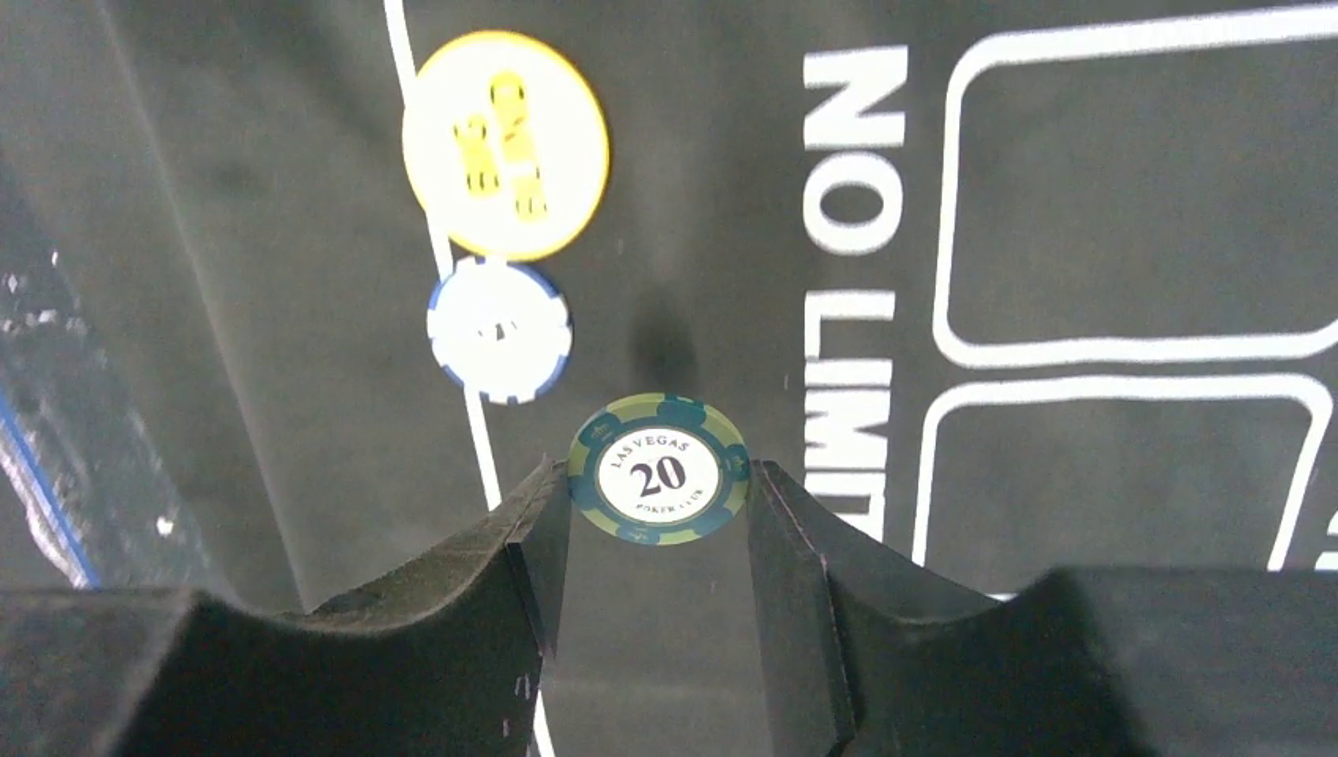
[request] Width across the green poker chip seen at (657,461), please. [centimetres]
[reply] 3.8
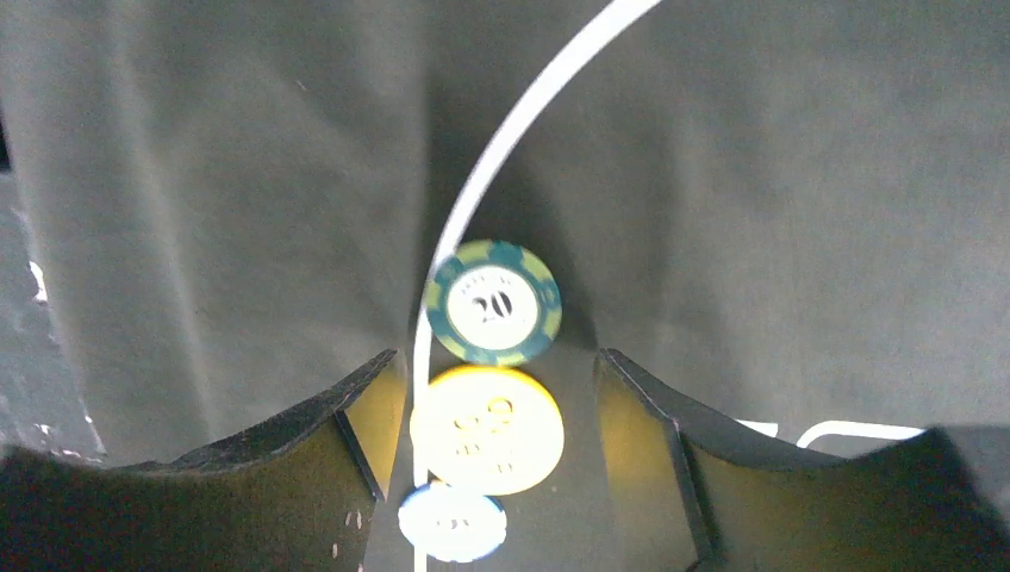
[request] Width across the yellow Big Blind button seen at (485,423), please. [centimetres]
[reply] 5.1
